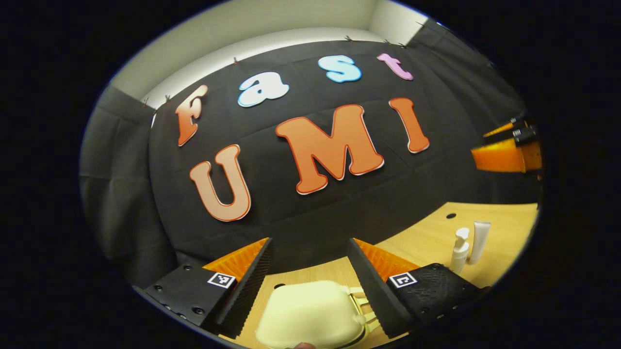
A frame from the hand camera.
Ranking point <251, 226> and point <384, 255> by distance from the camera, which comes out farther? point <251, 226>
Give me the depth of point <202, 108>. Answer in cm. Roughly is fine. Leave out the unit. 51
From this vantage point, how far off is point <224, 156> (cm)? Roughly is fine. Leave out the unit. 52
What's the spatial distance between point <429, 178> and point <251, 226> (cm)? Roughly is fine. Leave out the unit. 81
What is the Euclidean distance between point <202, 108> and point <309, 180> (cm)? Roughly is fine. Leave out the unit. 61
the camera and point <244, 161> more than 21 cm apart? Yes.
